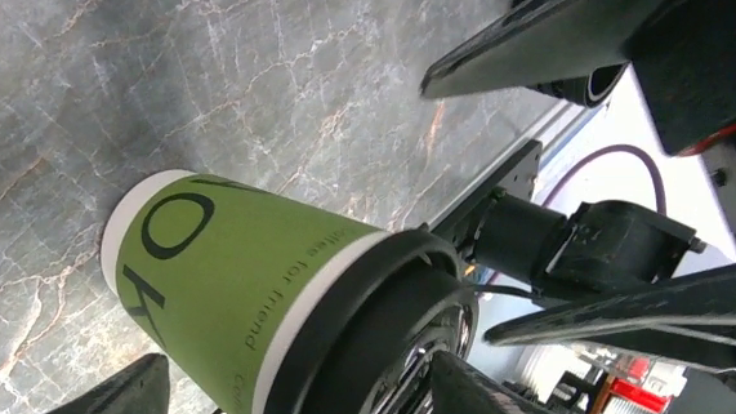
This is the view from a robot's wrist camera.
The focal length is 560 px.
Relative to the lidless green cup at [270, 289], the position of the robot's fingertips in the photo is lower.
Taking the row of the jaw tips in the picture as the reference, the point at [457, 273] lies above it.
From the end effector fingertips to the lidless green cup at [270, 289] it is 0.021 m.
